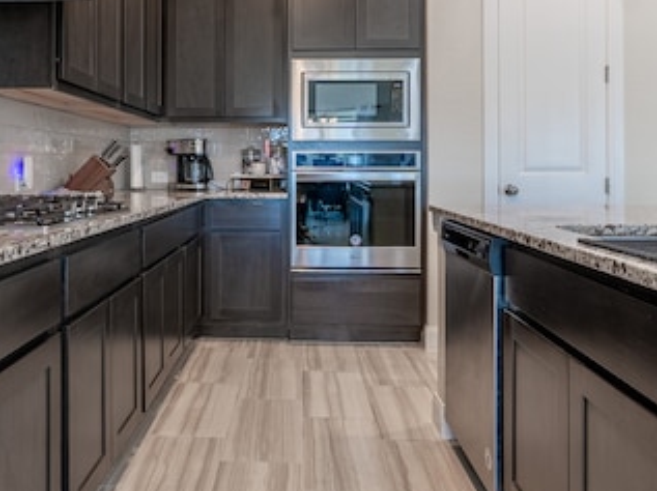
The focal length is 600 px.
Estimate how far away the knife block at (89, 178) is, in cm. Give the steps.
Edge pixels: (64, 185), (114, 185)
Real span ≈ 24.5 cm
Span in pixels = 114 − 64 = 50 px
Depth = focal length × real span / span in pixels = 600 × 24.5 / 50 = 294.0 cm
